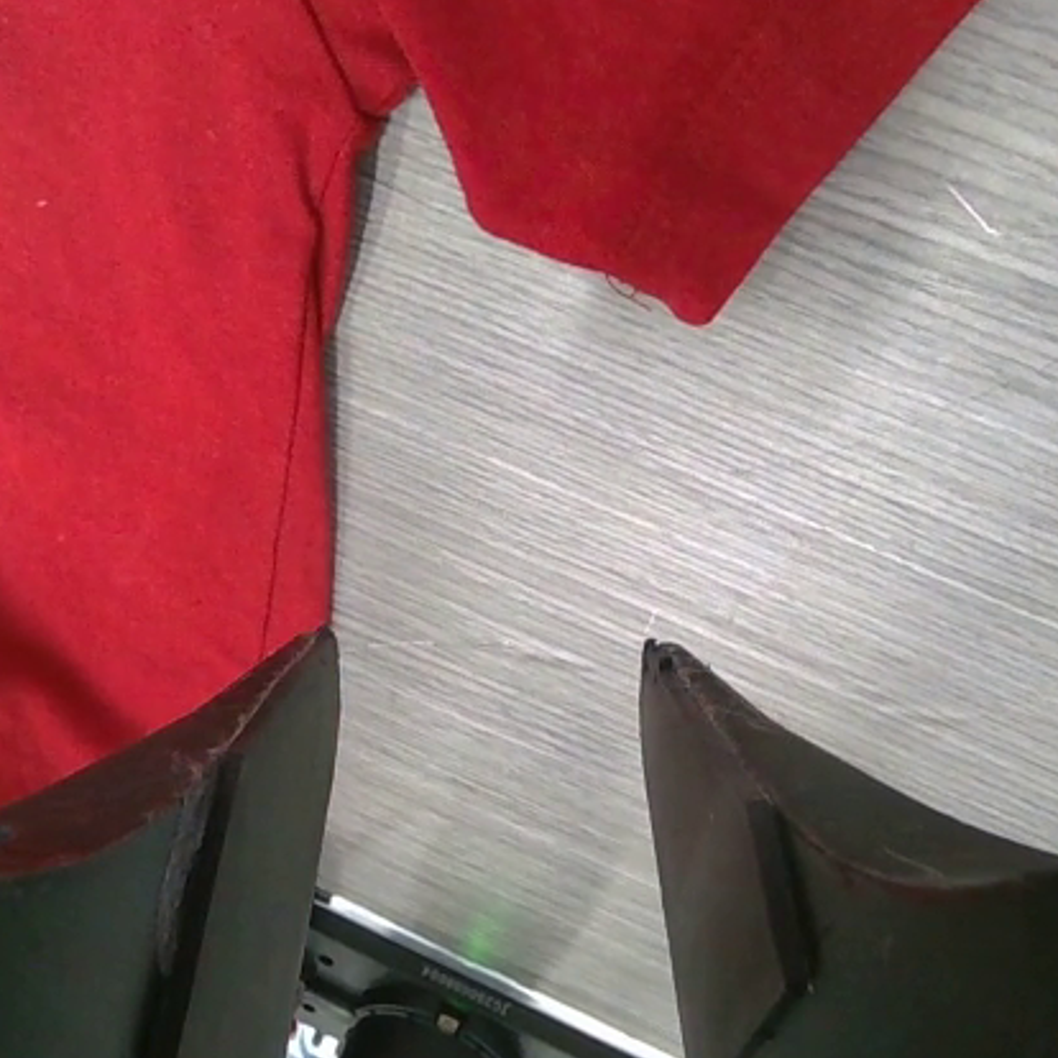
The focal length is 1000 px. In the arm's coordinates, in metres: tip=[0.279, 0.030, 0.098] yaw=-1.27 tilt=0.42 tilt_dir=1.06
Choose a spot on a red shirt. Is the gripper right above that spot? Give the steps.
Red shirt: at (19, 180)
Going straight down, the gripper lands at: (607, 417)
Offset right in the picture ≈ -0.140 m
Offset up in the picture ≈ 0.041 m
Picture right, in the arm's axes = (cos(yaw), sin(yaw)) = (cos(-1.27), sin(-1.27)) = (0.296, -0.955)
Picture up, in the arm's axes = (-sin(yaw), cos(yaw)) = (0.955, 0.296)
Move = offset right × picture right + offset up × picture up = -0.140 × (0.296, -0.955) + 0.041 × (0.955, 0.296) = (-0.002, 0.146) m
Target = tip + move = (0.279, 0.030) + (-0.002, 0.146) = (0.277, 0.176) m
Distance to move = √((-0.002)² + 0.146²) = 0.146 m
Lined up (within 0.02 m)? 0.146 ≥ 0.02, so no
